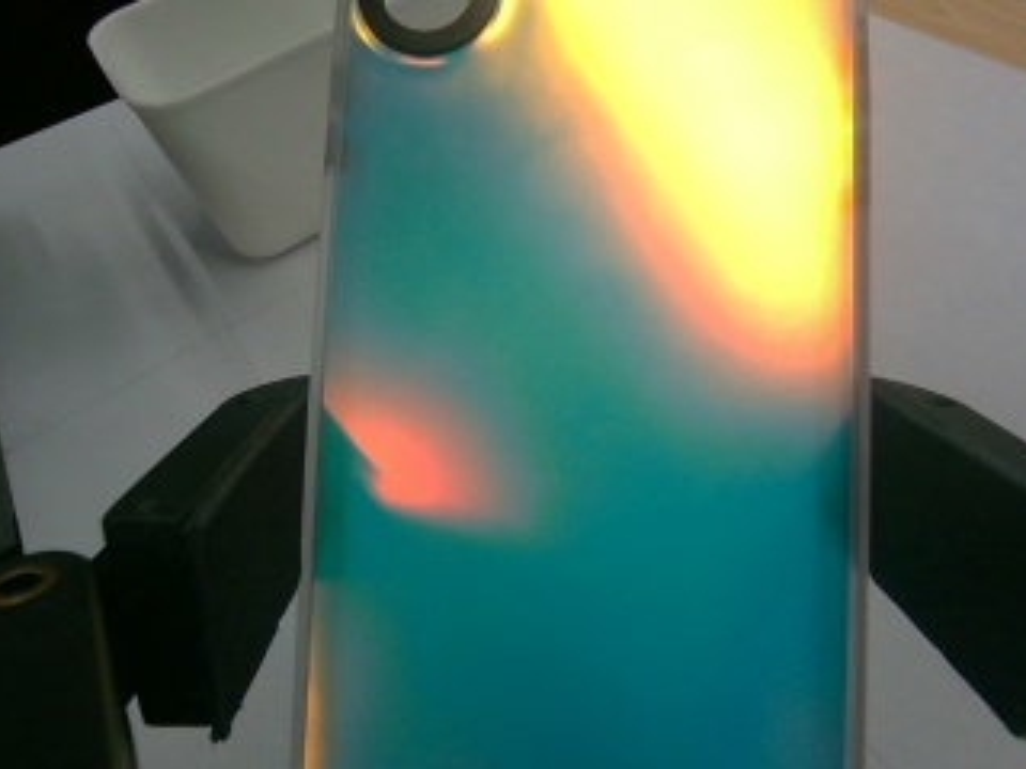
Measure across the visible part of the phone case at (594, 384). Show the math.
Physical span ≈ 6.3 cm
Edges: (315, 384), (857, 384)
Span in the image = 857 - 315 = 542 px
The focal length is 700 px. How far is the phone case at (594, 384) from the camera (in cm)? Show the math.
Distance = focal length · physical span / span in the image = 700 · 6.3 / 542 = 8.1 cm
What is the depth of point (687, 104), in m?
0.083
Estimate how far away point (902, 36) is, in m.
0.380
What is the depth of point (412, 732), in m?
0.078
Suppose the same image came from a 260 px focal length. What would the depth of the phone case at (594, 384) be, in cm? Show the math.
Distance = focal length · physical span / span in the image = 260 · 6.3 / 542 = 3.0 cm
